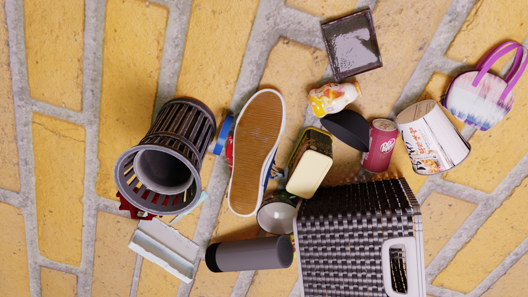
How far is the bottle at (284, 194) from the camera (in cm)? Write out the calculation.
Opposite edges: (273, 196), (296, 196)
Actual size parallel to the image plane ≈ 5.7 cm
Apparent size = 296 - 273 = 23 px
Focal length ≈ 380 px
Depth = focal length × actual size / apparent size = 380 × 5.7 / 23 = 94.2 cm
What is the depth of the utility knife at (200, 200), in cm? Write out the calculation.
Opposite edges: (172, 225), (206, 191)
Actual size parallel to the image plane ≈ 13.1 cm
Apparent size = √((206 - 172)² + (225 - 191)²) = 48 px
Depth = focal length × actual size / apparent size = 380 × 13.1 / 48 = 103.7 cm
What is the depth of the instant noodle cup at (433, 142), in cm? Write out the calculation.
Opposite edges: (420, 101), (446, 171)
Actual size parallel to the image plane ≈ 15.7 cm
Apparent size = √((446 - 420)² + (171 - 101)²) = 75 px
Depth = focal length × actual size / apparent size = 380 × 15.7 / 75 = 79.5 cm
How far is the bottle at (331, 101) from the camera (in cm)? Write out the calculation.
Opposite edges: (309, 106), (360, 89)
Actual size parallel to the image plane ≈ 11.3 cm
Apparent size = √((360 - 309)² + (106 - 89)²) = 54 px
Depth = focal length × actual size / apparent size = 380 × 11.3 / 54 = 79.5 cm
